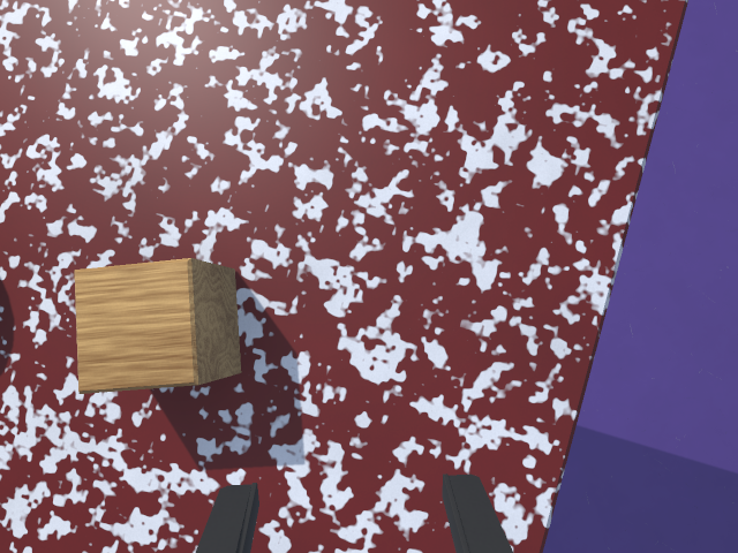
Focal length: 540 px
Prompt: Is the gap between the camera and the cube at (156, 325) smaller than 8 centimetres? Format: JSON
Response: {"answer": false}

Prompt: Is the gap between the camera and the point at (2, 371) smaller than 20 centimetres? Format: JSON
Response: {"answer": false}

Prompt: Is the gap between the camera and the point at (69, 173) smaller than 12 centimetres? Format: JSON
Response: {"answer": false}

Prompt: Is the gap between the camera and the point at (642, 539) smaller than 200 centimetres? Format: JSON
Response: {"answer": true}

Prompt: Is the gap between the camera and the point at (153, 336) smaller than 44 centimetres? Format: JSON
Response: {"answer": true}

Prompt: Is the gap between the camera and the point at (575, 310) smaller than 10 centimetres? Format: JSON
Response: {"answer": false}

